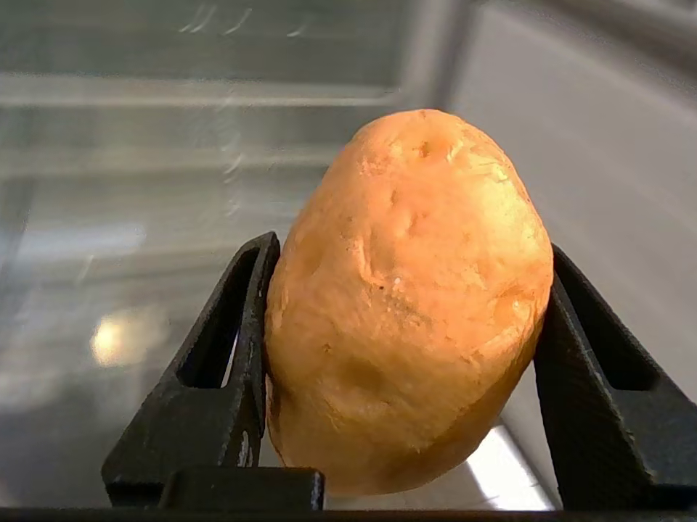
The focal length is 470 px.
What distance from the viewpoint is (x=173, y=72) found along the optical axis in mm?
464

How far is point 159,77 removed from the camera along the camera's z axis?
1.516 feet

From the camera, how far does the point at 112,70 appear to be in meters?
0.443

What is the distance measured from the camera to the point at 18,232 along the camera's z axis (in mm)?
491

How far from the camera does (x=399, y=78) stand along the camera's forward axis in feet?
1.711
